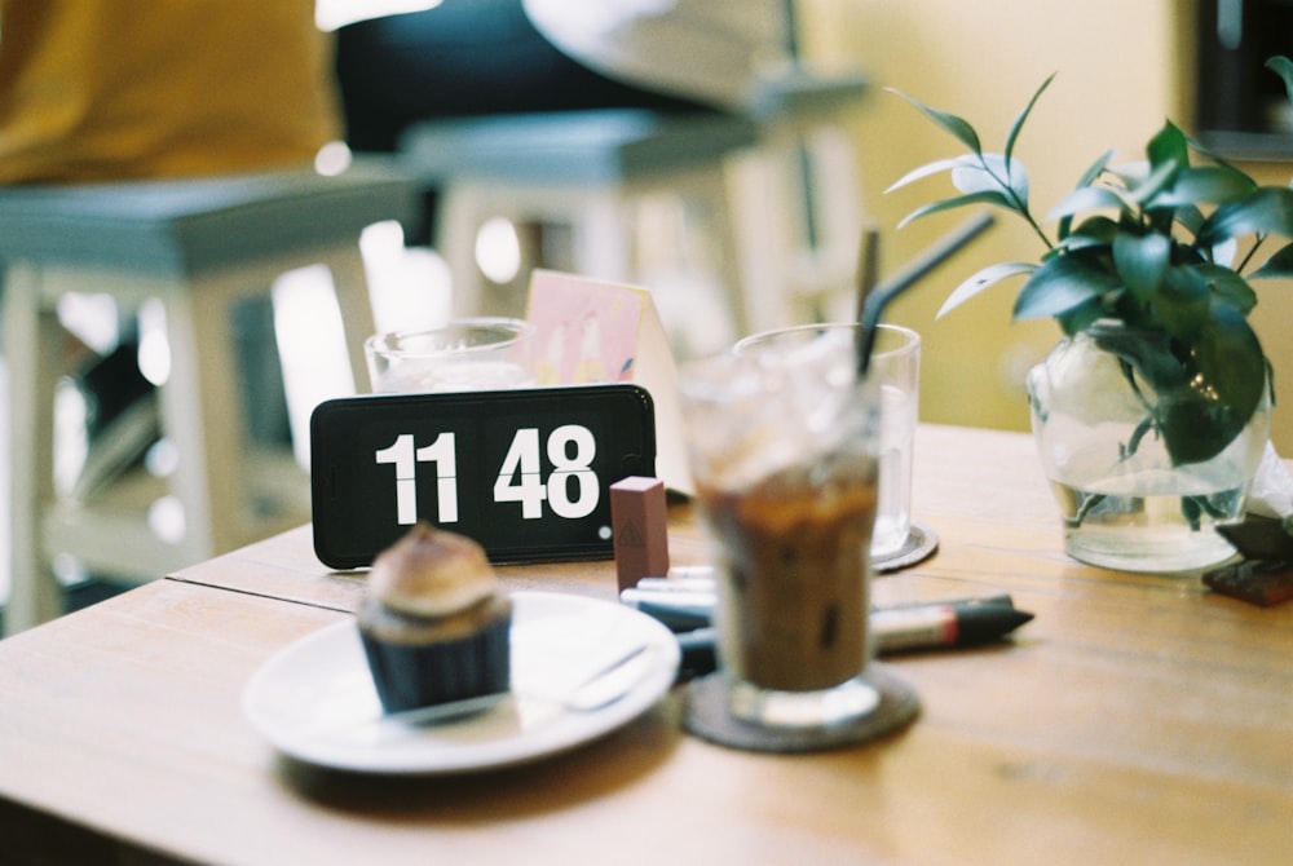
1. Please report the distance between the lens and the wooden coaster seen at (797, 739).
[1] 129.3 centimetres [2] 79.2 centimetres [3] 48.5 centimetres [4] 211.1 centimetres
[2]
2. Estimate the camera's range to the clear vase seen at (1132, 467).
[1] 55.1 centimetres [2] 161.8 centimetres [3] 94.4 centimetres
[3]
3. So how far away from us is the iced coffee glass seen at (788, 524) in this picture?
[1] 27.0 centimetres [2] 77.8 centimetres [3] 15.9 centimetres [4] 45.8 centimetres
[2]
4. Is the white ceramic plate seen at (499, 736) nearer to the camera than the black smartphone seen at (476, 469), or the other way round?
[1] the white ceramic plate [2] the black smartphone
[1]
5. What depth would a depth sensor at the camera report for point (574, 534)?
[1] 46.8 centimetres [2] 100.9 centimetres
[2]
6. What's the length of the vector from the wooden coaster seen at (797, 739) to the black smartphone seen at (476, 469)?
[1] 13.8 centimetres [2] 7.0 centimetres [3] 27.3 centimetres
[3]
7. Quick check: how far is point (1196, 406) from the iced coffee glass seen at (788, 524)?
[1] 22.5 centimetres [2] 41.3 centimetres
[1]
